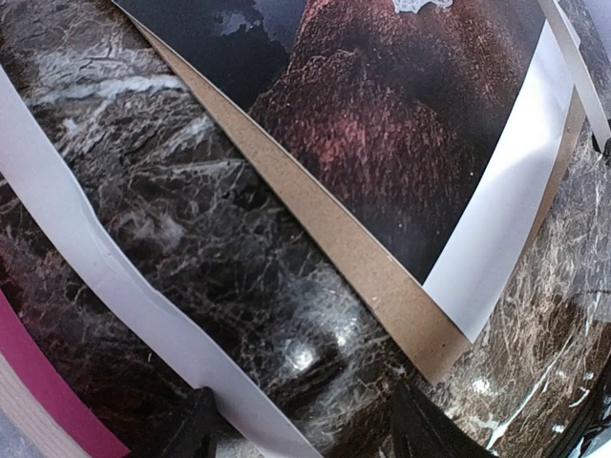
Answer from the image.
> With respect to the gripper, is the hardboard at <408, 314> located on the left or on the right?
right
> Along the line the hand is pointing, how far ahead of the fingertips does the hardboard at <408, 314> lie (metres)?
about 0.031m
> Tool frame: the hardboard at <408, 314>'s up/down offset from the tool axis (metres)?
up 0.011m
